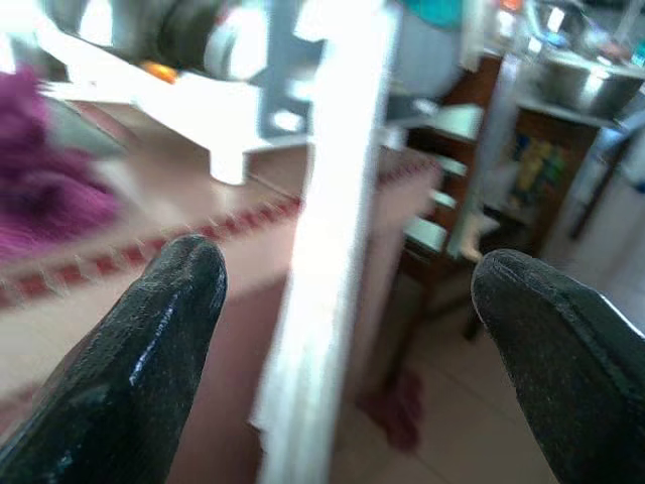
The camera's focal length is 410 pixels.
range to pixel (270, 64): 13.0 inches.
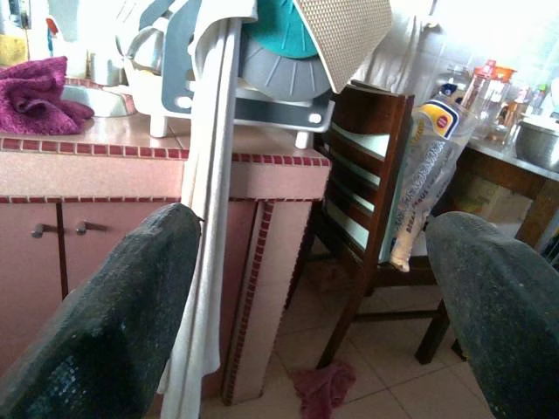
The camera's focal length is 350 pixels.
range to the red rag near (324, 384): 40.0 inches.
